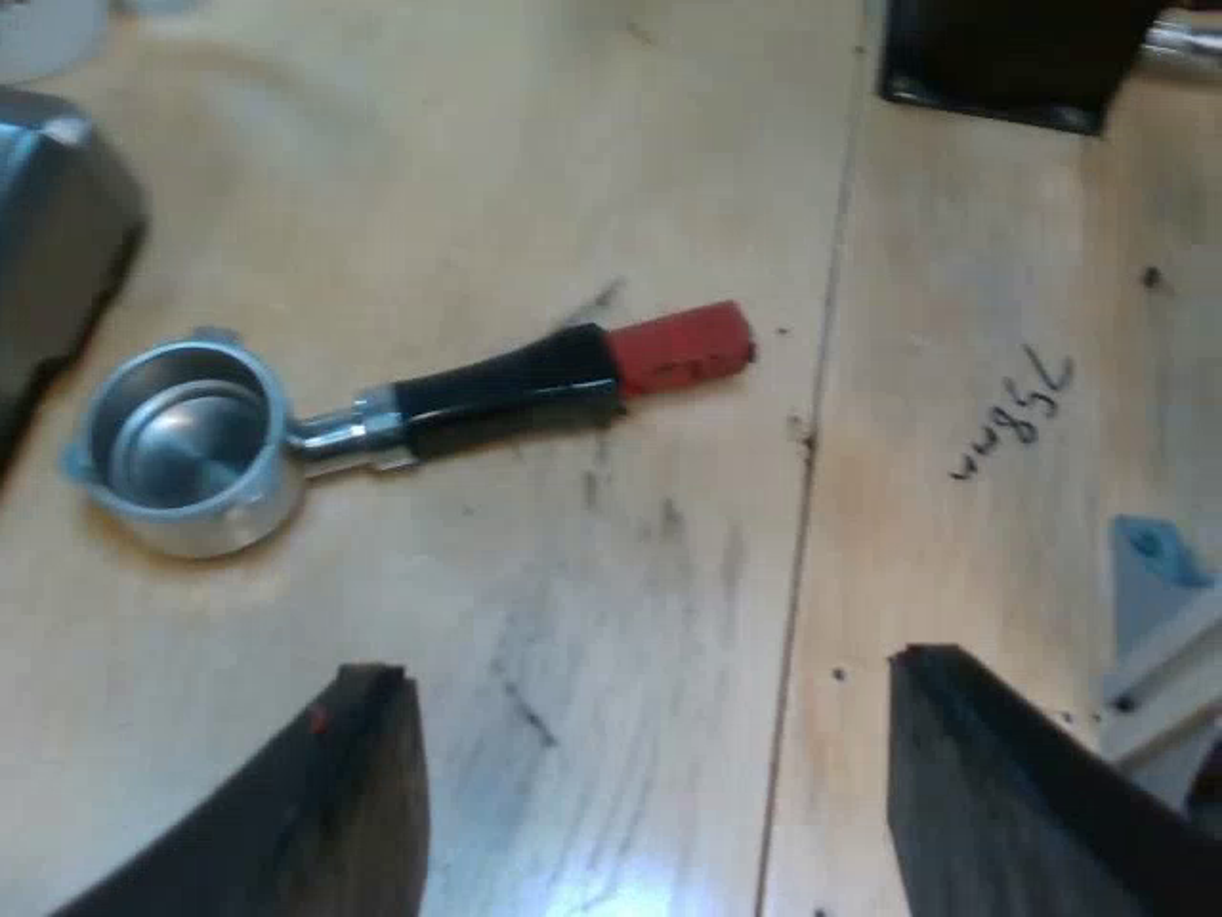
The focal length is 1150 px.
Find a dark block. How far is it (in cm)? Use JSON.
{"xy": [1001, 58], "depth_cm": 45.2}
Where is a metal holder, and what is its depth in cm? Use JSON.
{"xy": [184, 447], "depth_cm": 35.5}
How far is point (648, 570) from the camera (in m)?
0.363
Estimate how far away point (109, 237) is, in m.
0.386
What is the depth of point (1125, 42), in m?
0.438
